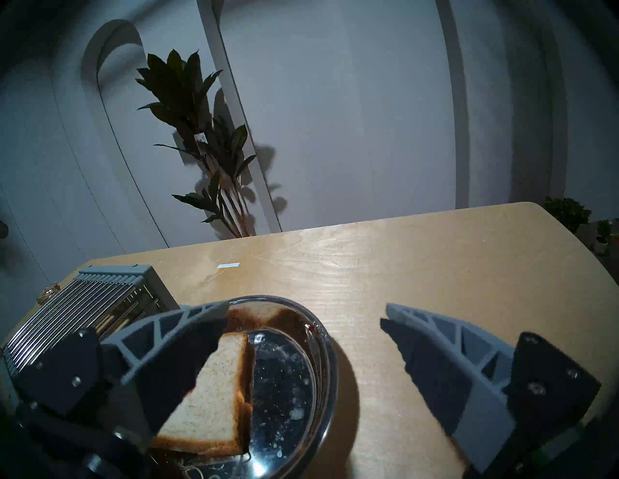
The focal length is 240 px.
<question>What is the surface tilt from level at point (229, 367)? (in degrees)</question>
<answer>9 degrees.</answer>
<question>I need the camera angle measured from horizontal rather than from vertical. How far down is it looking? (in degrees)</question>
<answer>28 degrees.</answer>
